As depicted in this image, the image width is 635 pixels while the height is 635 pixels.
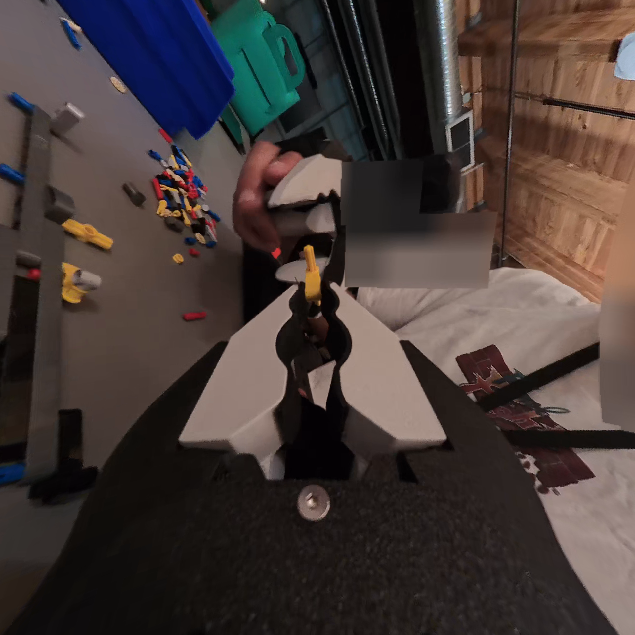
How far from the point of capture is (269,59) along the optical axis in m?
0.98

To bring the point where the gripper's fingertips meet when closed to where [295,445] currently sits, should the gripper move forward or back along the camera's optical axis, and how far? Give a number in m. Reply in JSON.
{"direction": "forward", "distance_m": 0.067}

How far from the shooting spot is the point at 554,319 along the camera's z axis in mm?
328

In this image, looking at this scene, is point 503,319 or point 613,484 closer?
point 613,484

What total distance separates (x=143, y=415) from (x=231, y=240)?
0.32 meters

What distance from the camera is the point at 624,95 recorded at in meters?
2.20

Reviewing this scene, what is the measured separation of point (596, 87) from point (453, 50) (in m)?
1.36

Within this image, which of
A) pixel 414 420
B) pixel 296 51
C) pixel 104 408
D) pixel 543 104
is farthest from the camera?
pixel 543 104

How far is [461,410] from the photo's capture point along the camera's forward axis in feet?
0.24

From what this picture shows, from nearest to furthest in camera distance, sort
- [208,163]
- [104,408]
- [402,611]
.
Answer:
[402,611] < [104,408] < [208,163]

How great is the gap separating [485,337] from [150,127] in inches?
18.52

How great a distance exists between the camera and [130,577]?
0.04m

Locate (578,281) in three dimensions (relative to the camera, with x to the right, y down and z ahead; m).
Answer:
(3.293, -0.453, 3.364)

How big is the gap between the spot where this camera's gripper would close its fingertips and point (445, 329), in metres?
0.28

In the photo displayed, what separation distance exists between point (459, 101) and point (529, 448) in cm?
421.7

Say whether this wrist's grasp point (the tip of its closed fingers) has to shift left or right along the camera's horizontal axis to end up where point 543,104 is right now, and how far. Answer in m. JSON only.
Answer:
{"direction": "right", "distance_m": 2.405}

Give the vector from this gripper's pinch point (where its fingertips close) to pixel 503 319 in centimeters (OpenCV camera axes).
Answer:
(24.5, 1.8, 19.7)

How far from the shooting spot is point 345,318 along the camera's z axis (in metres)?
0.11

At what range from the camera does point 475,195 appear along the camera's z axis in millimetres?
4508

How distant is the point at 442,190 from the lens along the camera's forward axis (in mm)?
214

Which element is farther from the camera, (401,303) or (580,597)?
(401,303)

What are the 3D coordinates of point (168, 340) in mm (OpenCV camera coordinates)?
(-97, 15, 173)

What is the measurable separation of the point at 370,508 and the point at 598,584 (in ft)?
0.95

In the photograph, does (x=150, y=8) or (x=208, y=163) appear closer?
(x=150, y=8)

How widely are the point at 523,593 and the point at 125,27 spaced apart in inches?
17.80

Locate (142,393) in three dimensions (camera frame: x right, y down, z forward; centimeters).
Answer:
(-9.2, 4.0, 14.0)

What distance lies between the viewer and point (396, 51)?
159.76 inches
